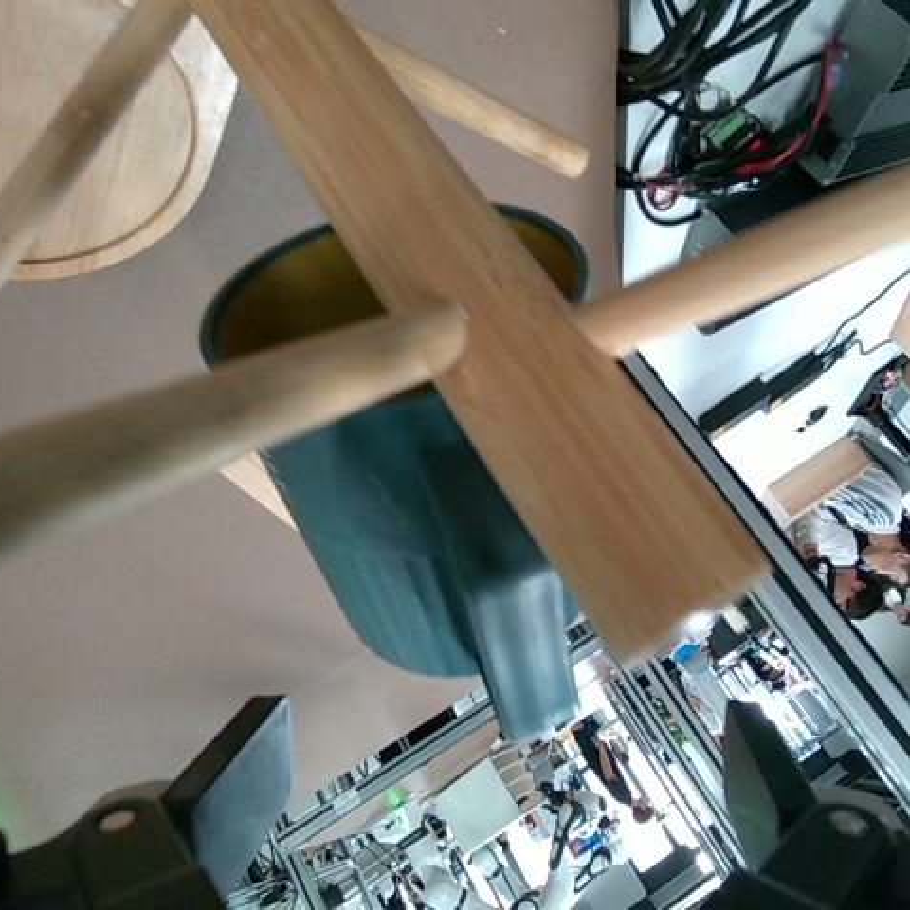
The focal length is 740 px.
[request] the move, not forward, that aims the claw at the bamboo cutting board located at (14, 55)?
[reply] 17.3 centimetres to the left, 19.2 centimetres up
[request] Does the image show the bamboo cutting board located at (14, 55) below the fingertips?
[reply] No
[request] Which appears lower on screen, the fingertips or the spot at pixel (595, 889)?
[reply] The spot at pixel (595, 889)
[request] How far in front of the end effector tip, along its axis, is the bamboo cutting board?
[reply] About 10.1 centimetres
